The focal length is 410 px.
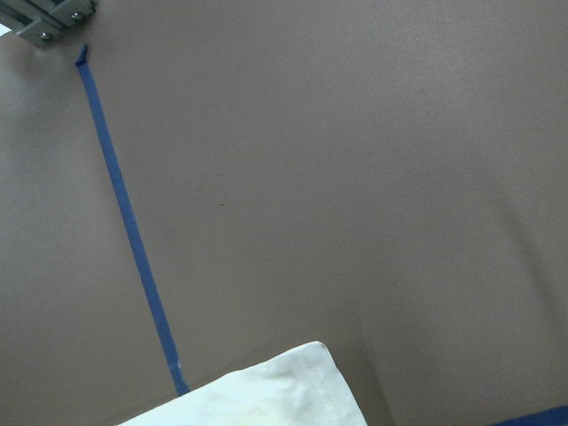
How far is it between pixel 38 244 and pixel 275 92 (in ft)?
0.751

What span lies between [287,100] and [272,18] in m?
0.062

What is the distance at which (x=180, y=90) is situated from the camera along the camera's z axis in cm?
30.8

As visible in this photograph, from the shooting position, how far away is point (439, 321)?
0.246 metres

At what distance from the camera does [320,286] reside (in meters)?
0.267

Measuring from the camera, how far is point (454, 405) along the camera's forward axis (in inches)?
9.44

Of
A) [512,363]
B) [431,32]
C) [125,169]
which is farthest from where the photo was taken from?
[125,169]

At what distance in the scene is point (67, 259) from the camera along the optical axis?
1.068 ft

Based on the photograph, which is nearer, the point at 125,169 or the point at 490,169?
the point at 490,169

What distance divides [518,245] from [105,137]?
30.1 centimetres

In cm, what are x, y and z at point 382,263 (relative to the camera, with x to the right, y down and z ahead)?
(6.1, 3.2, 25.8)

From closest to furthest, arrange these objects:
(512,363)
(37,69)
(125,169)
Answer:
(512,363) < (125,169) < (37,69)

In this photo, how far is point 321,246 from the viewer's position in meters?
0.269

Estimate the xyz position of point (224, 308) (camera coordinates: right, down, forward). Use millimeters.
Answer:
(-42, 67, 285)

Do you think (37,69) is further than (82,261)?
Yes

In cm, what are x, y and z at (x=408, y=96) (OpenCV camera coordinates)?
(7.8, -7.3, 26.1)

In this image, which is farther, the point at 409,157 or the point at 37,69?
the point at 37,69

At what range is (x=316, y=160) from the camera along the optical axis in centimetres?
27.5

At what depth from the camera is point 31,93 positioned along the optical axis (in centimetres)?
34.8

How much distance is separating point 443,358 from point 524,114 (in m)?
0.153

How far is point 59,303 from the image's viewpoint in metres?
0.325

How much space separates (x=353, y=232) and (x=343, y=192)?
2.7 cm

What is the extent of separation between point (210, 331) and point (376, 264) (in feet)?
0.406
